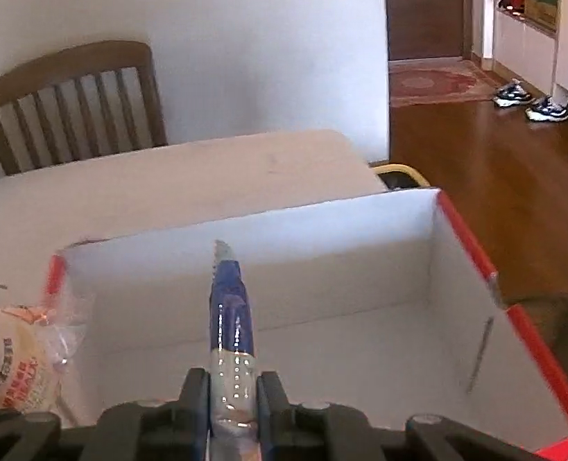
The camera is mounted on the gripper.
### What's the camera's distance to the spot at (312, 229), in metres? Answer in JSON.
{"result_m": 0.367}

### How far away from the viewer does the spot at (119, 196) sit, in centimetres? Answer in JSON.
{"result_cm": 60.6}

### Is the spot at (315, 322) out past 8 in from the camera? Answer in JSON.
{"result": true}

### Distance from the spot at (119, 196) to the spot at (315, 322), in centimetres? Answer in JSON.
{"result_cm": 31.7}

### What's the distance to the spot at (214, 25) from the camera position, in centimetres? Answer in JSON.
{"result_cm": 122.6}

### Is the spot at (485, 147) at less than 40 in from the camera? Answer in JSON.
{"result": false}

